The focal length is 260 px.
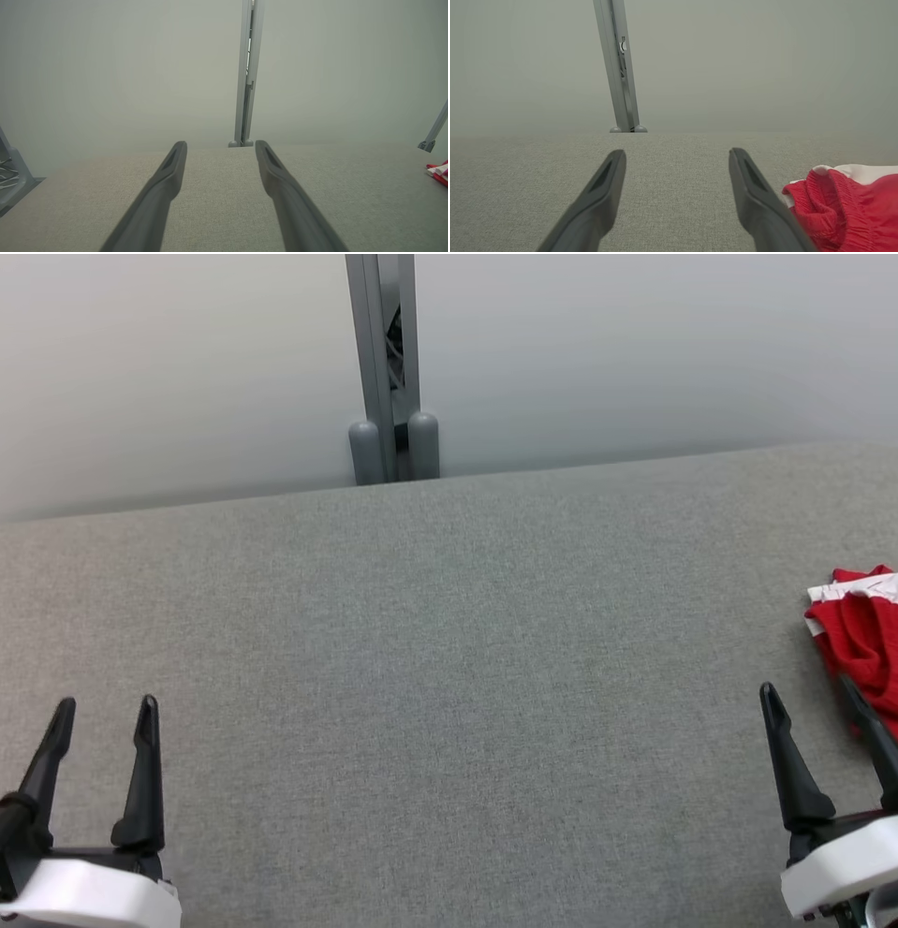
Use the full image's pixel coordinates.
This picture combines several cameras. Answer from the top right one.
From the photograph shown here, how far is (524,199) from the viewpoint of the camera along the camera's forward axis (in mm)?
312

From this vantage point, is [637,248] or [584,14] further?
[584,14]

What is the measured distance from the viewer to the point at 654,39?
68.9 centimetres

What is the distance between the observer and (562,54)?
72.3 centimetres

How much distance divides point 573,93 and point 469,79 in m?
0.336

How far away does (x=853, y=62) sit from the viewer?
2.101 feet

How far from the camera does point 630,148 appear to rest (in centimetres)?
42.7

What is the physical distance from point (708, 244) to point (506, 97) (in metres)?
0.815

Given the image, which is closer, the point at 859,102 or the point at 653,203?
the point at 653,203

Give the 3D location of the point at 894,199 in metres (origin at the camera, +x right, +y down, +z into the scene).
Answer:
(0.190, 0.063, 0.212)

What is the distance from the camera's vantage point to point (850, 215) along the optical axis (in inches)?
7.41

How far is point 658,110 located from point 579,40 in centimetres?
29.0

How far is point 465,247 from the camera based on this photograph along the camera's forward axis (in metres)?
0.253

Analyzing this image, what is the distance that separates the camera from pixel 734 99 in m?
0.728

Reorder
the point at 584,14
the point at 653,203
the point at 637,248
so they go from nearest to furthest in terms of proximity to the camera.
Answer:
the point at 637,248
the point at 653,203
the point at 584,14

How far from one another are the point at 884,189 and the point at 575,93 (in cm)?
74.9

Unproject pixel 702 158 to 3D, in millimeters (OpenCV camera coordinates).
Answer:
(43, 49, 385)
